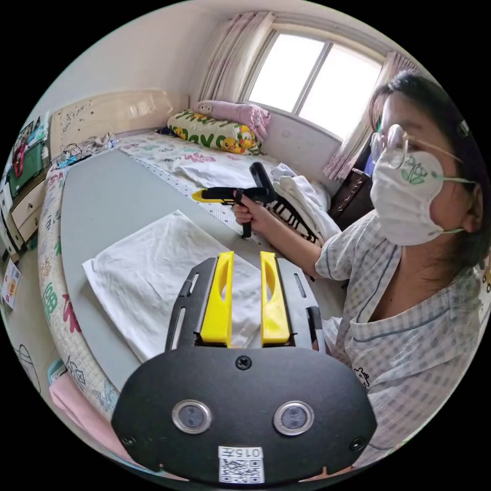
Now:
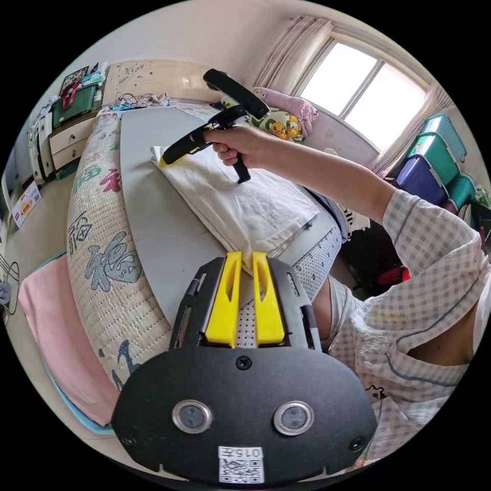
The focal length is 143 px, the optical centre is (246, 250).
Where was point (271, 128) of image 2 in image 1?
[223, 145]
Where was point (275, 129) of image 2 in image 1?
[227, 145]
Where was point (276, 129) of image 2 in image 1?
[228, 145]
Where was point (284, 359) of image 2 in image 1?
on the gripper
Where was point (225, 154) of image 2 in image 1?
moved
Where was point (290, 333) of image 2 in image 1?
on the gripper
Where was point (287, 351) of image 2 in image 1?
on the gripper
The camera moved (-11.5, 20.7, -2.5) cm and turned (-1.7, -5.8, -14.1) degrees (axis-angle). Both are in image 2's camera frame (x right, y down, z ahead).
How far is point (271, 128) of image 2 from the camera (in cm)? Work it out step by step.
In image 1: (223, 145)
Lens distortion: too large to triangulate
Depth by eye ≈ 115.7 cm
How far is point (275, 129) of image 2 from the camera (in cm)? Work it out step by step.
In image 1: (227, 145)
Lens distortion: too large to triangulate
Depth by eye ≈ 115.0 cm
